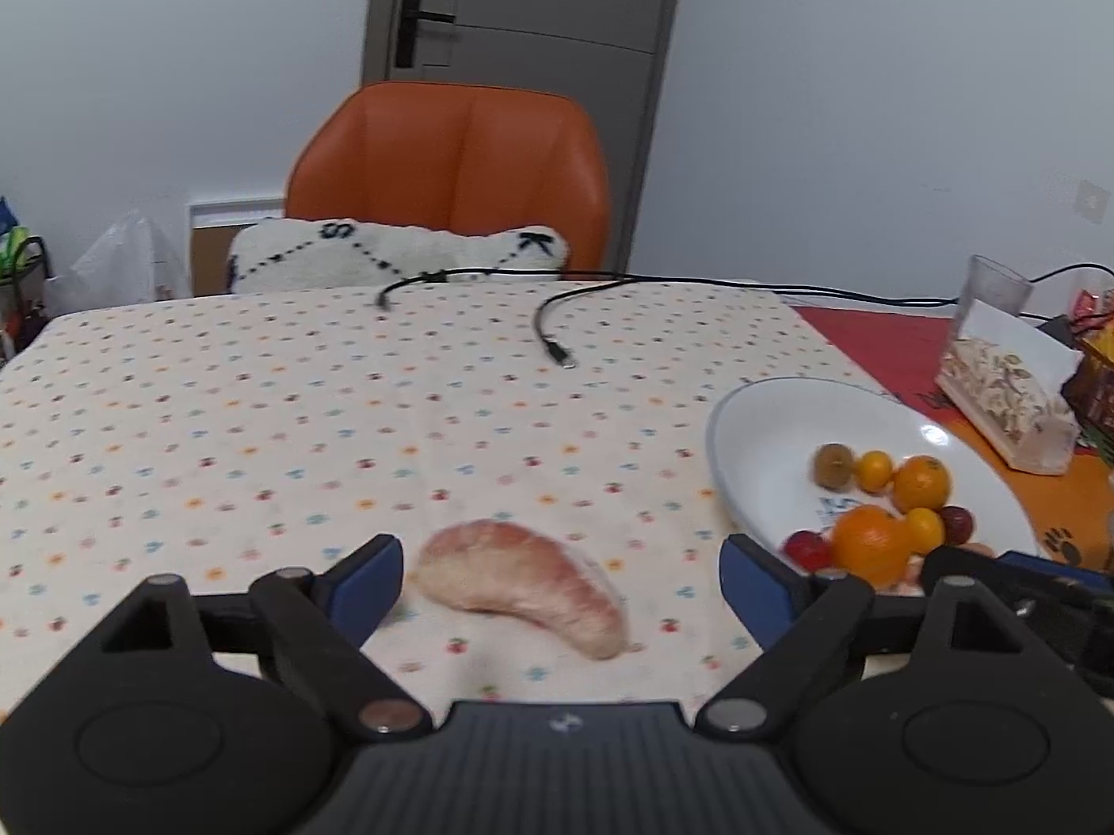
Taking x as the pixel column, increasing rightward, which object would argmin over x return: the pink pomelo segment or the kiwi?
Answer:
the pink pomelo segment
With only rightward moves allowed in the camera's view, which of the kiwi or the pink pomelo segment should be moved to close the gap between them?
Answer:
the pink pomelo segment
